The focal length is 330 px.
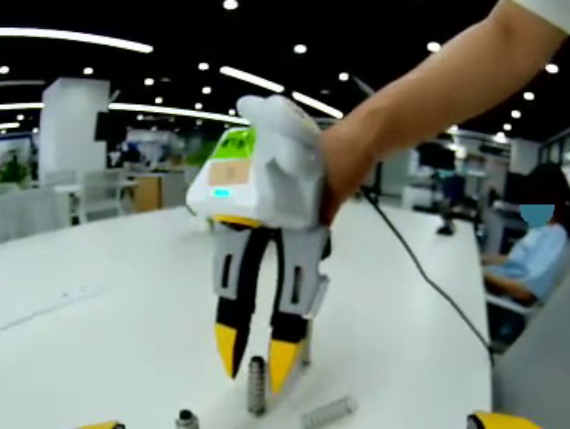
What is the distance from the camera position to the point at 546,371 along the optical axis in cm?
21.7

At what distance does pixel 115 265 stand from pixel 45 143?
5517mm

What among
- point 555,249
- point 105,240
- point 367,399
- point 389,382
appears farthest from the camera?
point 555,249

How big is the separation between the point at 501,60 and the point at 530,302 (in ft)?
3.478

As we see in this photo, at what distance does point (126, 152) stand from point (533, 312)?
6333 millimetres

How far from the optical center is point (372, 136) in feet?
0.784

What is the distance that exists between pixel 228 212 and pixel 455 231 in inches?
52.54

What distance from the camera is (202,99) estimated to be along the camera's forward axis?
5934 mm

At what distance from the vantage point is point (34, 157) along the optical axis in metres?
4.668

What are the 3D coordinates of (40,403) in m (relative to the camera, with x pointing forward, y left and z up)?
(0.204, 0.236, -0.163)

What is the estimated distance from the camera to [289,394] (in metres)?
0.272

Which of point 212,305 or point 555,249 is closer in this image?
point 212,305

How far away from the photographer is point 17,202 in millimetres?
800

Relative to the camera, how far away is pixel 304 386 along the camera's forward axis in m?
0.286

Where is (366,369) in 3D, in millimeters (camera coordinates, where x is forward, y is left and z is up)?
(316, -89, -166)

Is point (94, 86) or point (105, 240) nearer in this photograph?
point (105, 240)

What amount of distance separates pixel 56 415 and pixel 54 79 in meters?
6.354

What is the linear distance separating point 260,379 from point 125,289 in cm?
35.4

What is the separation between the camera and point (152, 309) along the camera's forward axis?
42.8cm

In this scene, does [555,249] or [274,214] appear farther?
[555,249]

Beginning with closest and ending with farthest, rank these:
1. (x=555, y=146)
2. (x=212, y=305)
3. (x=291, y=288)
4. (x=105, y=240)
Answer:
(x=291, y=288)
(x=212, y=305)
(x=105, y=240)
(x=555, y=146)

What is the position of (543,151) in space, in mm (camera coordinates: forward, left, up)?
(4526, -4640, 1404)

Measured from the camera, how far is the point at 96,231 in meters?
0.890
